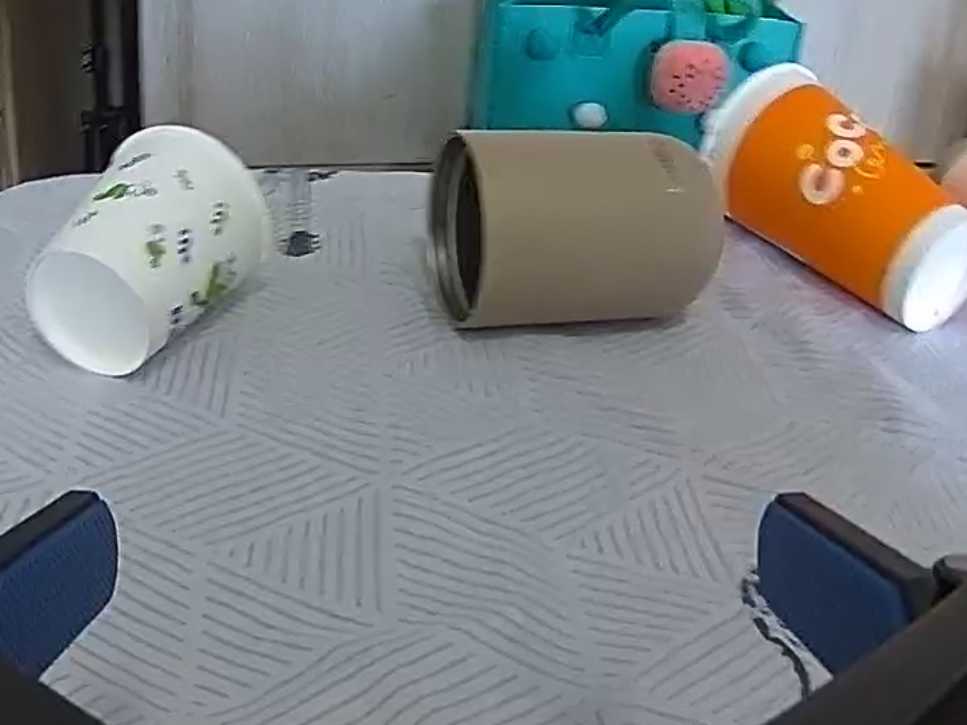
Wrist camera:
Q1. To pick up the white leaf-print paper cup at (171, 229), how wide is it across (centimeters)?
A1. 6.0 cm

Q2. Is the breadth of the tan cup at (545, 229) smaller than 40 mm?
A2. no

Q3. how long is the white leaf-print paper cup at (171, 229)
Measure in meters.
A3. 0.097 m

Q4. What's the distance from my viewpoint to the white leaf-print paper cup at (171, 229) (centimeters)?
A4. 33.6 cm

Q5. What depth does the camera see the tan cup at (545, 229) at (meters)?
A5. 0.352 m

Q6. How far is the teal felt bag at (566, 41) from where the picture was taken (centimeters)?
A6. 83.1 cm

